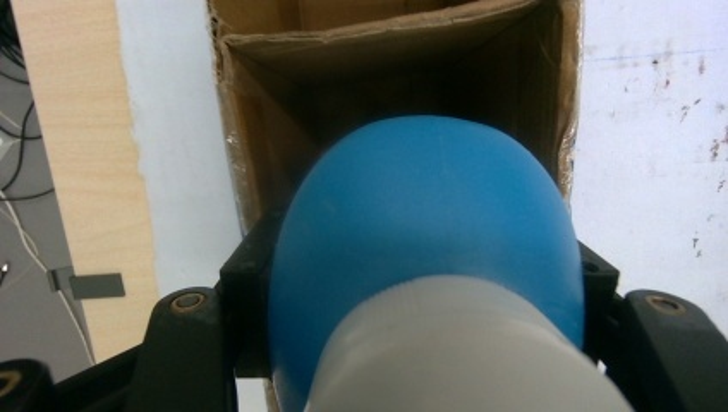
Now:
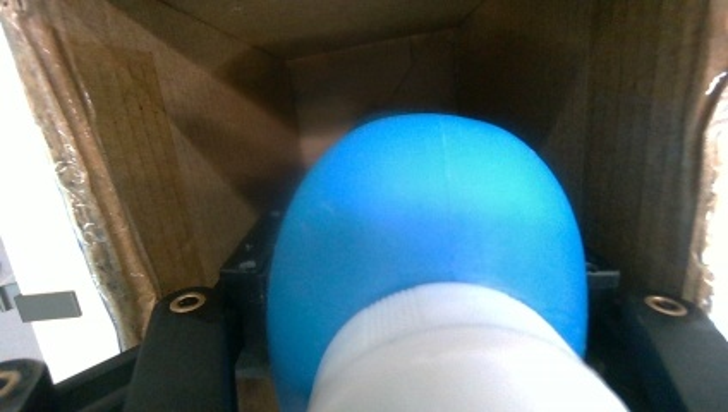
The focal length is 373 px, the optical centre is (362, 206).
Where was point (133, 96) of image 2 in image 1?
[256, 124]
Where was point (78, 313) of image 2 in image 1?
[122, 293]
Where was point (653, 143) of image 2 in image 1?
[542, 159]
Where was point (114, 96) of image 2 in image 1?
[251, 125]
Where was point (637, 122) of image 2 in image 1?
[536, 148]
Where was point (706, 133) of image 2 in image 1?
[559, 154]
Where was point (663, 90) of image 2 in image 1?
[544, 131]
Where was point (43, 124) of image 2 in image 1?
[228, 139]
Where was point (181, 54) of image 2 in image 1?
[270, 96]
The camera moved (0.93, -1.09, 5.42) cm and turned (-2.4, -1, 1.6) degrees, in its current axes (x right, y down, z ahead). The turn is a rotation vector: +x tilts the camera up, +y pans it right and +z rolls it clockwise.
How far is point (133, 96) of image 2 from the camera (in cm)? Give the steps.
In image 1: (256, 124)
Lens distortion: small
Without the rotation = (256, 124) rotated by (2.4, 1, -1.6) degrees = (260, 111)
Parallax in x = 260 - 133 = 127 px
Pixels from centre = 260 - 362 = -102 px
Depth = (focal length * move right - pixels from centre * move ahead) / parallax = (373 * 0.93 - (-102) * 5.42) / 127 = (346.89 - (-552.84)) / 127 = 899.73 / 127 = 7.1 cm
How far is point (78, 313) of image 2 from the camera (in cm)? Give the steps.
In image 1: (122, 293)
Lens distortion: small
Without the rotation = (122, 293) rotated by (2.4, 1, -1.6) degrees = (135, 282)
Parallax in x = 135 - 78 = 57 px
Pixels from centre = 135 - 362 = -227 px
Depth = (focal length * move right - pixels from centre * move ahead) / parallax = (373 * 0.93 - (-227) * 5.42) / 57 = (346.89 - (-1230.34)) / 57 = 1577.23 / 57 = 27.7 cm
